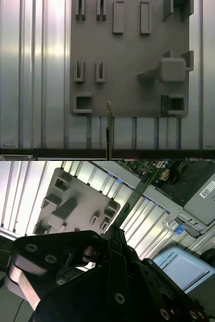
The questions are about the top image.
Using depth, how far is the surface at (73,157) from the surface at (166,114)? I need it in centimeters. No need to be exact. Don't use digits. Eighteen centimetres
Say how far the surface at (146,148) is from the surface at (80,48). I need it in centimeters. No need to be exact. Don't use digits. Twenty-one centimetres
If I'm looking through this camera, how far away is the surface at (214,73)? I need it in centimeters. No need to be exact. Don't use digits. Forty-four centimetres
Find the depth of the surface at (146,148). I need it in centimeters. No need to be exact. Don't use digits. Forty-two centimetres
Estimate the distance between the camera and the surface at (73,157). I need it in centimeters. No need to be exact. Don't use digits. Forty centimetres
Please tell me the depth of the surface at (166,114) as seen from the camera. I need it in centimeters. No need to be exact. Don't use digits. Forty-two centimetres
